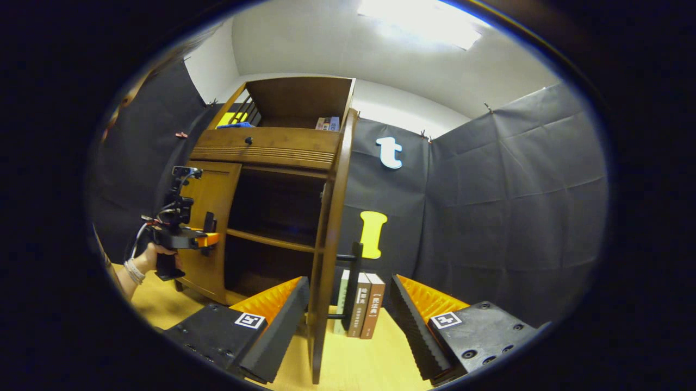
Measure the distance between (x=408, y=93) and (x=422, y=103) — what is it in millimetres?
250

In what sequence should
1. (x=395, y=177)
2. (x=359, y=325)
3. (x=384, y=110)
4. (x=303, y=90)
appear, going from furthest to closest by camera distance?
1. (x=384, y=110)
2. (x=395, y=177)
3. (x=303, y=90)
4. (x=359, y=325)

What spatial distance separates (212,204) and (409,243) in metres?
1.022

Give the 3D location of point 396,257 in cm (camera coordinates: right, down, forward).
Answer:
(28.4, 39.8, 97.4)

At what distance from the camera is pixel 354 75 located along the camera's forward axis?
64.11 inches

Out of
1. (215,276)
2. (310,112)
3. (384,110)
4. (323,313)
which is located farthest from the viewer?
(384,110)

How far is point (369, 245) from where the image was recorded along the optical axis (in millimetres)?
978

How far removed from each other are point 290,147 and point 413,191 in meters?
0.851

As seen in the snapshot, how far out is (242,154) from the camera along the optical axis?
17.70 inches

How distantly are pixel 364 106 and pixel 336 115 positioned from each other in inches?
30.63

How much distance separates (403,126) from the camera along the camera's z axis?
4.317 feet

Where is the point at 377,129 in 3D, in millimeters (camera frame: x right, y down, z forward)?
(205, -584, 1171)

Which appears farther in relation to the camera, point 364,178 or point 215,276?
point 364,178

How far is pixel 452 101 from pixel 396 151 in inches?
61.88

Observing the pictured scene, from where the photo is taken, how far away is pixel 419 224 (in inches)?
40.65

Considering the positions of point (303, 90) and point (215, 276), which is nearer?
point (215, 276)

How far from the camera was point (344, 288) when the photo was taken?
47.5 cm

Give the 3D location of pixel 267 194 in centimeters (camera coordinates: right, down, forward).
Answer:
(-39.4, -2.8, 77.9)

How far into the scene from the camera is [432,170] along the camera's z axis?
1075 millimetres

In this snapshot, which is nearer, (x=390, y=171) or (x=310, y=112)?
(x=310, y=112)

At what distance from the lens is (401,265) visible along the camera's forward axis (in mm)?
965

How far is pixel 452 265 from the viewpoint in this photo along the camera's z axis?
713 millimetres

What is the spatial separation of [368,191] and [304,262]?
58.2 centimetres
